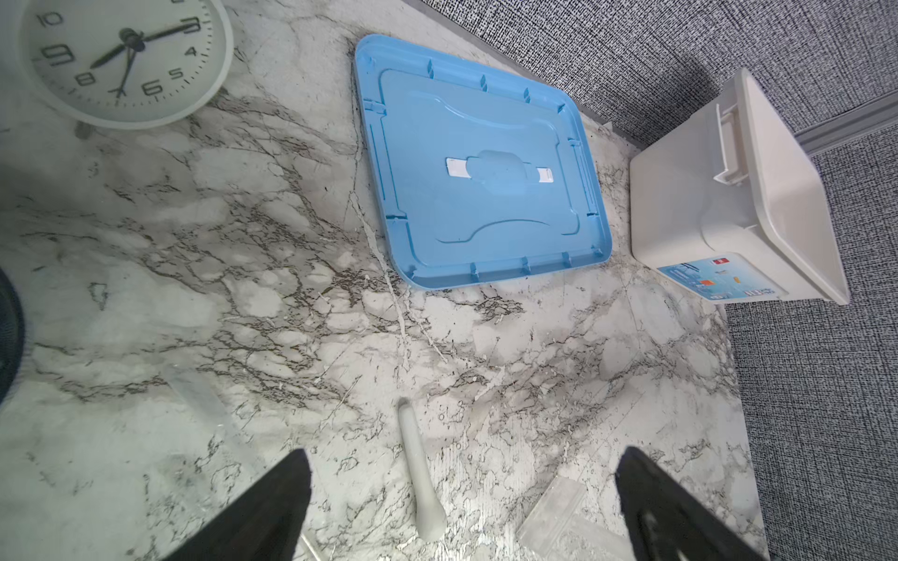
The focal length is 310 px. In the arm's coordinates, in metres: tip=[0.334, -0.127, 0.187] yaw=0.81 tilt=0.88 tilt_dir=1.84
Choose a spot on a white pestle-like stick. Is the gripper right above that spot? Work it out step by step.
White pestle-like stick: at (431, 522)
Spot straight below the gripper: (336, 413)
Offset right in the image ≈ 0.074 m
Offset up in the image ≈ -0.077 m
Image right, in the arm's axes = (cos(yaw), sin(yaw)) = (cos(0.81), sin(0.81)) = (0.689, 0.724)
Image up, in the arm's axes = (-sin(yaw), cos(yaw)) = (-0.724, 0.689)
Move = offset right * image right + offset up * image up = 0.074 * (0.689, 0.724) + (-0.077) * (-0.724, 0.689) = (0.107, 0.001) m
Goal = tip + move = (0.334, -0.127) + (0.107, 0.001) = (0.441, -0.126) m
Distance to move = sqrt(0.107^2 + 0.001^2) = 0.107 m
Lined up (within 0.02 m)? 0.107 >= 0.02, so no
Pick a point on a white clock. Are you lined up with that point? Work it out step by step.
White clock: at (126, 63)
Spot straight below the gripper: (336, 413)
Offset right in the image ≈ -0.139 m
Offset up in the image ≈ 0.187 m
Image right, in the arm's axes = (cos(yaw), sin(yaw)) = (cos(0.81), sin(0.81)) = (0.689, 0.724)
Image up, in the arm's axes = (-sin(yaw), cos(yaw)) = (-0.724, 0.689)
Move = offset right * image right + offset up * image up = -0.139 * (0.689, 0.724) + 0.187 * (-0.724, 0.689) = (-0.231, 0.028) m
Goal = tip + move = (0.334, -0.127) + (-0.231, 0.028) = (0.103, -0.099) m
Distance to move = sqrt((-0.231)^2 + 0.028^2) = 0.233 m
Lined up (within 0.02 m)? 0.233 >= 0.02, so no
